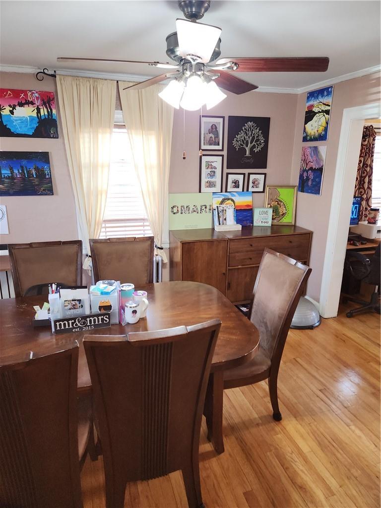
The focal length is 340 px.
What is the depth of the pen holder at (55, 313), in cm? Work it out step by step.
Endpoints: (51, 293), (54, 333)
True size ≈ 22.0 cm
Size in the image = √((54 − 51)² + (333 − 293)²) = 40 px
Depth = focal length × true size / size in the image = 340 × 22.0 / 40 = 187.0 cm
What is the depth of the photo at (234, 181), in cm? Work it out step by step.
Endpoints: (225, 181), (244, 181)
True size ≈ 21.8 cm
Size in the image = 244 − 225 = 19 px
Depth = focal length × true size / size in the image = 340 × 21.8 / 19 = 390.1 cm
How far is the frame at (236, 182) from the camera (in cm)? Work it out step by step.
Endpoints: (225, 182), (244, 182)
True size ≈ 21.9 cm
Size in the image = 244 − 225 = 19 px
Depth = focal length × true size / size in the image = 340 × 21.9 / 19 = 391.9 cm
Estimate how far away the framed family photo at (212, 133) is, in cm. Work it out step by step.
Endpoints: (212, 116), (212, 151)
True size ≈ 37.5 cm
Size in the image = 151 − 116 = 35 px
Depth = focal length × true size / size in the image = 340 × 37.5 / 35 = 364.3 cm
